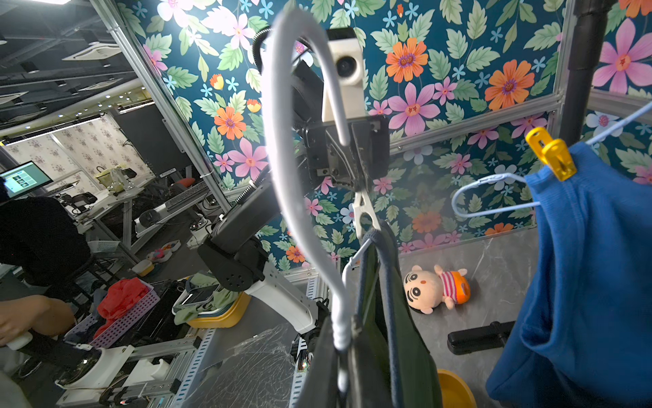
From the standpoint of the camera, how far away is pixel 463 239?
84.7 centimetres

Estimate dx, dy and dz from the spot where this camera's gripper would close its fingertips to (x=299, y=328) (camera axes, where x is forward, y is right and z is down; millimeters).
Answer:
(468, -92, 249)

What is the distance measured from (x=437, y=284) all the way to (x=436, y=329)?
0.11 m

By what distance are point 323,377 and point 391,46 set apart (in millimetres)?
645

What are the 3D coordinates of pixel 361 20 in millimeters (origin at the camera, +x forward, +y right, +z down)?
(534, 57, -389)

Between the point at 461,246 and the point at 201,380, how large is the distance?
0.92 metres

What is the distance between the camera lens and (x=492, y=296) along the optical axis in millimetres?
625

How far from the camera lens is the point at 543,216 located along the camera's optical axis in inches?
8.46

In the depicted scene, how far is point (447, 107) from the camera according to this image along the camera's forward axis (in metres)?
0.62

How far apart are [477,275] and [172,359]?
3.444 feet

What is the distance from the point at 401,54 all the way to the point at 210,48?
0.48 meters

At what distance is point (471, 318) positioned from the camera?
60.0cm

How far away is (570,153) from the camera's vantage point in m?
0.17

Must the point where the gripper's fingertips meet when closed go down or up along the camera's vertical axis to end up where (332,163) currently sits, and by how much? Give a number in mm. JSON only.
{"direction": "up", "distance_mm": 87}

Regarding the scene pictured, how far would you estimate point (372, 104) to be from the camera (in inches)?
24.52

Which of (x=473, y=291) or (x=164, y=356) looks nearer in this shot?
(x=473, y=291)

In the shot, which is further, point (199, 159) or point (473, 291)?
point (199, 159)

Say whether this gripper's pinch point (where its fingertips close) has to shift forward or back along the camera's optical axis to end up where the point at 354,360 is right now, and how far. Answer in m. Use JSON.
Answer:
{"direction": "back", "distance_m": 0.027}

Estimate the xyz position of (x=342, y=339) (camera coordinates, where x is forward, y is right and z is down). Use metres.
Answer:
(0.074, 0.002, 0.043)

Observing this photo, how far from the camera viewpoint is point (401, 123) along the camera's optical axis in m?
0.65

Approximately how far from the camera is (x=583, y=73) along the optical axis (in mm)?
274

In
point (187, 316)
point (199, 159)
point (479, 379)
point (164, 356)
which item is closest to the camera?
point (479, 379)

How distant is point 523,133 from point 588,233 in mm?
573

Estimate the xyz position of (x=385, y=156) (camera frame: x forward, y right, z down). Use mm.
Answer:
(285, 61, -49)

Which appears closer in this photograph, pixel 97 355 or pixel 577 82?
pixel 577 82

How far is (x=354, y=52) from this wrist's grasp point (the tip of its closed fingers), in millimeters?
213

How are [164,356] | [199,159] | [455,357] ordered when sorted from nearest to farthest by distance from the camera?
[455,357] < [199,159] < [164,356]
